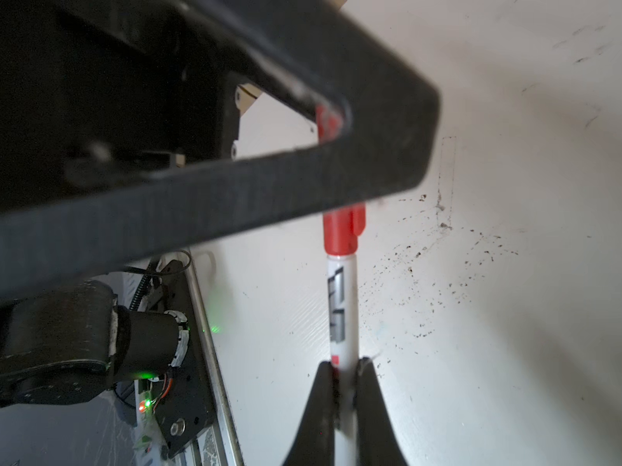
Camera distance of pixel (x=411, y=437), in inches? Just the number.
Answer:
6.9
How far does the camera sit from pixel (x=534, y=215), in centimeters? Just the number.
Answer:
17.2
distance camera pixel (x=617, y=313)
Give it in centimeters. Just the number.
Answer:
13.7
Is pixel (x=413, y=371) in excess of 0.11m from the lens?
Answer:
yes
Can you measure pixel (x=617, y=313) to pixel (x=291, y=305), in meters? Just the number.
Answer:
0.234
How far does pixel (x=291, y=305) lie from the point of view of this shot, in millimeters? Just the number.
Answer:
259
